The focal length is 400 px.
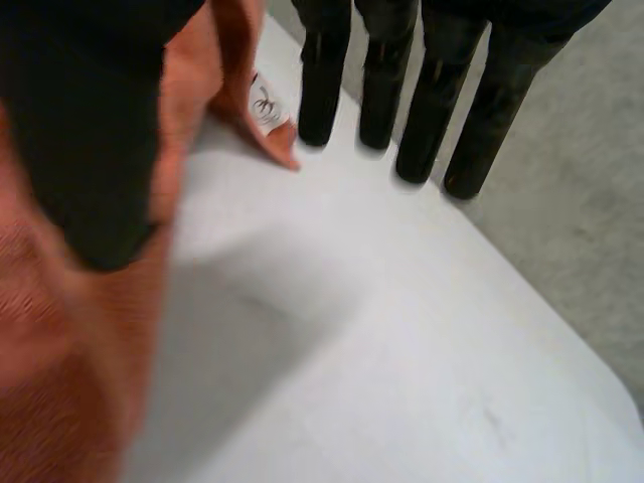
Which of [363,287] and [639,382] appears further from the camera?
[639,382]

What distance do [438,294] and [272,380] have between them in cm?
24.2

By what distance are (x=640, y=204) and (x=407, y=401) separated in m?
0.501

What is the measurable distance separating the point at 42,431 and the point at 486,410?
31.1cm

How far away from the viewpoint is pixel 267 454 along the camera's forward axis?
0.192 m

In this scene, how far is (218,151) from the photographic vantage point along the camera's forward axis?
33.7 cm

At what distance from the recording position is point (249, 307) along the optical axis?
0.246 metres

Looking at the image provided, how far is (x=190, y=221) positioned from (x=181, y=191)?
2.7 centimetres

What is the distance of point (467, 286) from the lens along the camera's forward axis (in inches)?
18.52

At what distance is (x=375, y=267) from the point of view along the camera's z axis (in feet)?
1.206

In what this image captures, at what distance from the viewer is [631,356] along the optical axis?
23.61 inches

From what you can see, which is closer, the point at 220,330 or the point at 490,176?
the point at 220,330

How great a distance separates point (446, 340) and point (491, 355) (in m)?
0.070

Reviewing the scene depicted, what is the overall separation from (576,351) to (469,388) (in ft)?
1.106

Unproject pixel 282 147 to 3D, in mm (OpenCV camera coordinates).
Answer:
(-36, -91, 399)

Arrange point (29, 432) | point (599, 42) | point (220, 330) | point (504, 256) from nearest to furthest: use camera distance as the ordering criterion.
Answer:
point (29, 432)
point (220, 330)
point (599, 42)
point (504, 256)

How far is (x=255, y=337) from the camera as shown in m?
0.233

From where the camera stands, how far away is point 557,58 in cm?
55.3

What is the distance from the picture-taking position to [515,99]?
111mm

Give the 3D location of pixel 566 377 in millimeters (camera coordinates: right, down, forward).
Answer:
(299, 169, 475)

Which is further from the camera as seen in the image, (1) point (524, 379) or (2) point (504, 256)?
(2) point (504, 256)

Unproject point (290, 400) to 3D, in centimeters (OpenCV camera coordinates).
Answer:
(-1.6, 9.0, 22.0)

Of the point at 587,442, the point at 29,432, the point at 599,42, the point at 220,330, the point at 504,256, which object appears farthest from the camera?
the point at 504,256
